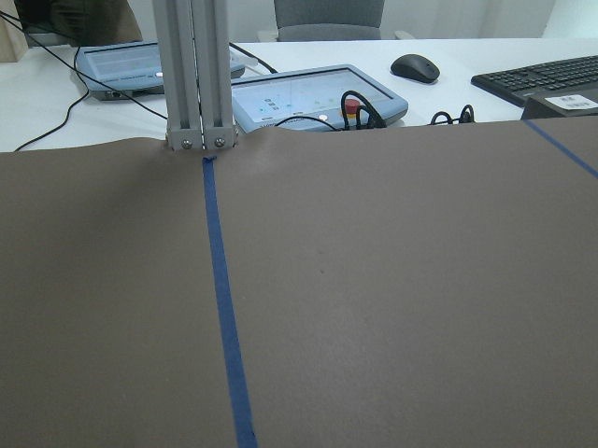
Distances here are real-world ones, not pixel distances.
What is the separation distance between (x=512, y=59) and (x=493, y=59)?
0.053 meters

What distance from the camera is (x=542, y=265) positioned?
1.131ft

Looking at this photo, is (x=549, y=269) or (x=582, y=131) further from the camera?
(x=582, y=131)

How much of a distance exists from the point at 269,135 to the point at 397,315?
0.265m

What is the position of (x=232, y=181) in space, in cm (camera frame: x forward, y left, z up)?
(41.4, 6.4, 4.2)

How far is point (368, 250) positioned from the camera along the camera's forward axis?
349 mm

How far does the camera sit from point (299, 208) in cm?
38.9

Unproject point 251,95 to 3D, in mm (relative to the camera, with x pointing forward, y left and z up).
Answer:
(803, 87, 241)

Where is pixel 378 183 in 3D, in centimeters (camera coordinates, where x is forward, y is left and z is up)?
(42.6, -7.8, 4.2)

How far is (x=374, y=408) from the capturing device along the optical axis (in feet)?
0.822

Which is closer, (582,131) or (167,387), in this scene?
(167,387)

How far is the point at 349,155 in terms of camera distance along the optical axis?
461 millimetres

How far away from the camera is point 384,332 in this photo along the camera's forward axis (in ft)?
0.953

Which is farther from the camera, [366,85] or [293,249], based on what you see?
[366,85]

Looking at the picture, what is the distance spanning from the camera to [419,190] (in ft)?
1.381

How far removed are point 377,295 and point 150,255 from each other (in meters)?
0.175

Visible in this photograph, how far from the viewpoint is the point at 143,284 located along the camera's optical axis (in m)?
0.312

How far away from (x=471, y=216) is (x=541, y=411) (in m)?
0.183

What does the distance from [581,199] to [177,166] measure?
39.6 cm

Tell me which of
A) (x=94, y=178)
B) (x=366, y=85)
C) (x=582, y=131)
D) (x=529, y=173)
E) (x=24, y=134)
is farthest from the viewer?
(x=366, y=85)

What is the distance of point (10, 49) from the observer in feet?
3.024

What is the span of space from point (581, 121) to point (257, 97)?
0.515 meters

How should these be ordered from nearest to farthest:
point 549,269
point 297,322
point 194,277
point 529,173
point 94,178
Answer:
point 297,322 → point 194,277 → point 549,269 → point 94,178 → point 529,173
